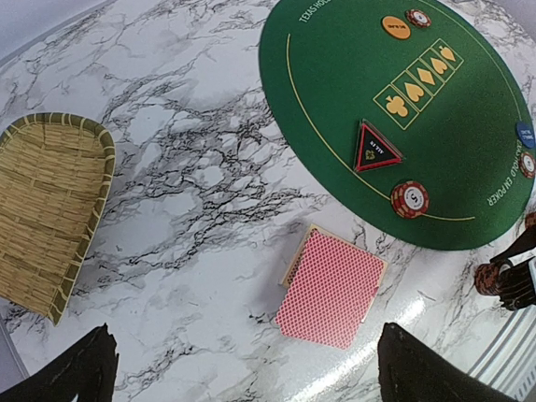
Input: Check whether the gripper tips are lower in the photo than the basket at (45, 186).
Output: Yes.
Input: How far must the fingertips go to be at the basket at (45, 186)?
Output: It measures 31.0 cm.
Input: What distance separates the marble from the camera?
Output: 31.5 cm, roughly.
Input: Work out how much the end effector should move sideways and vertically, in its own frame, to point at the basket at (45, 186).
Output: The gripper should go 22.2 cm to the left and 4.2 cm down.
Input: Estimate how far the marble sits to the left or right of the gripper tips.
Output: Just about 3.1 cm to the left.
